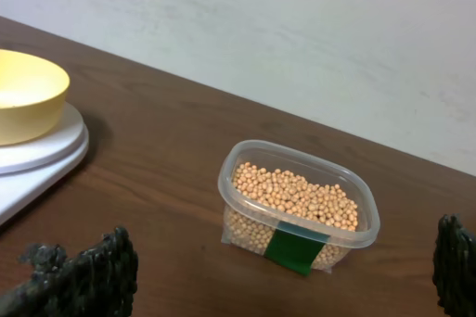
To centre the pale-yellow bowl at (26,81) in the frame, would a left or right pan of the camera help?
left
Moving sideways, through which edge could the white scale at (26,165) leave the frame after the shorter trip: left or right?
left
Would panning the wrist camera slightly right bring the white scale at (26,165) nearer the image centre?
no
